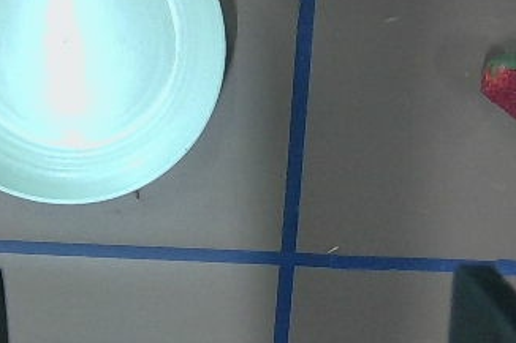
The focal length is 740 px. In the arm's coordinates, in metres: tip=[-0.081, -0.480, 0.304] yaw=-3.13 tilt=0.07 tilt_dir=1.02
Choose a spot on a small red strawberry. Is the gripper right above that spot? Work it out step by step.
Small red strawberry: pixel (512, 71)
Going straight down, the gripper lands at: (223, 39)
Offset right in the image ~ 0.165 m
Offset up in the image ~ -0.020 m
Image right, in the arm's axes = (cos(yaw), sin(yaw)) = (cos(-3.13), sin(-3.13)) = (-1.000, -0.012)
Image up, in the arm's axes = (-sin(yaw), cos(yaw)) = (0.012, -1.000)
Move = offset right * image right + offset up * image up = 0.165 * (-1.000, -0.012) + (-0.020) * (0.012, -1.000) = (-0.165, 0.018) m
Goal = tip + move = (-0.081, -0.480) + (-0.165, 0.018) = (-0.246, -0.462) m
Distance to move = sqrt((-0.165)**2 + 0.018**2) = 0.166 m
Lined up (within 0.02 m)? 0.166 >= 0.02, so no
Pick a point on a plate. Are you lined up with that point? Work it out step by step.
Plate: pixel (60, 26)
Going straight down, the gripper lands at: (223, 39)
Offset right in the image ~ -0.099 m
Offset up in the image ~ 0.006 m
Image right, in the arm's axes = (cos(yaw), sin(yaw)) = (cos(-3.13), sin(-3.13)) = (-1.000, -0.012)
Image up, in the arm's axes = (-sin(yaw), cos(yaw)) = (0.012, -1.000)
Move = offset right * image right + offset up * image up = -0.099 * (-1.000, -0.012) + 0.006 * (0.012, -1.000) = (0.099, -0.005) m
Goal = tip + move = (-0.081, -0.480) + (0.099, -0.005) = (0.018, -0.485) m
Distance to move = sqrt(0.099**2 + (-0.005)**2) = 0.099 m
Lined up (within 0.02 m)? 0.099 >= 0.02, so no
